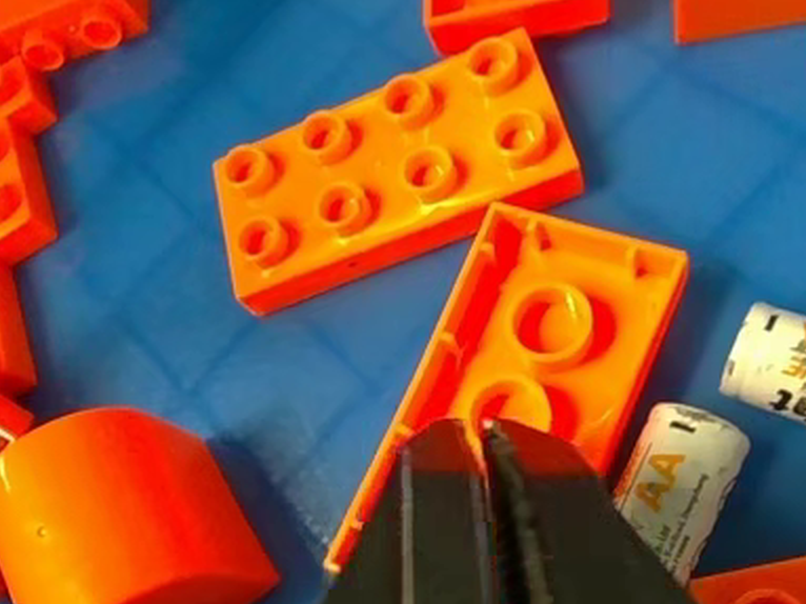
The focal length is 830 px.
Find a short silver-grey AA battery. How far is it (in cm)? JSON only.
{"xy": [678, 482], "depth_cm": 11.1}
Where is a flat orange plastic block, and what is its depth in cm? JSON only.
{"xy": [531, 356], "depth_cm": 12.2}
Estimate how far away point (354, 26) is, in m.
0.17
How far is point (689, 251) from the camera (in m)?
0.13
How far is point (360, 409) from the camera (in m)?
0.14
